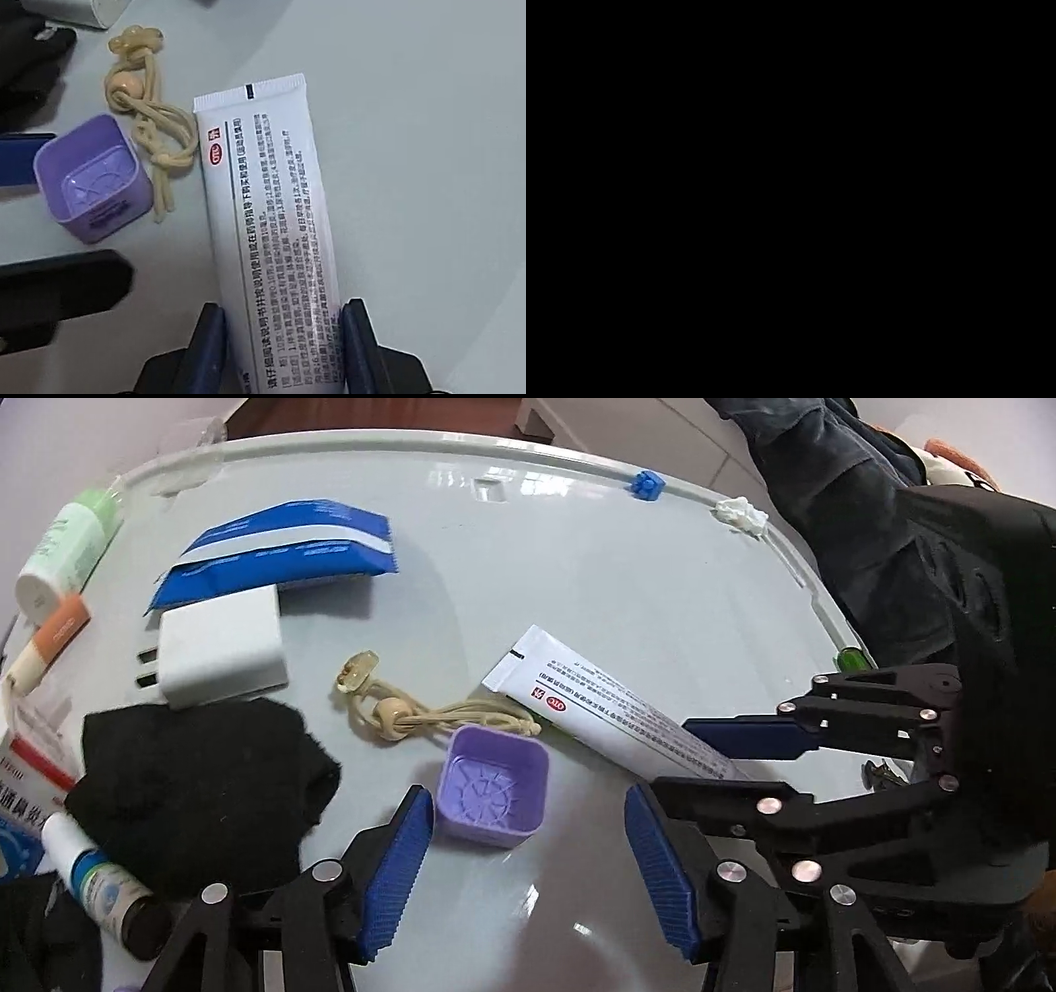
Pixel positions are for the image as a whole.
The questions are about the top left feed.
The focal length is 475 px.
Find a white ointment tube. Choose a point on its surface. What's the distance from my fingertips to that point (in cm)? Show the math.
Where the fingertips would meet: pixel (288, 335), depth: about 12.9 cm
White ointment tube: pixel (273, 255), depth: about 12.0 cm
Ahead = object depth - fingertip depth = 12.0 - 12.9 = -0.9 cm
Right of the fingertips: about -0.4 cm
Down from the fingertips: about -2.4 cm
Distance = sqrt(ahead^2 + right^2 + down^2) = sqrt((-0.9)^2 + (-0.4)^2 + (-2.4)^2) = 2.6 cm
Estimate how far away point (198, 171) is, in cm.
15.2
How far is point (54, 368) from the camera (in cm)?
12.9
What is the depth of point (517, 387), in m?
0.11
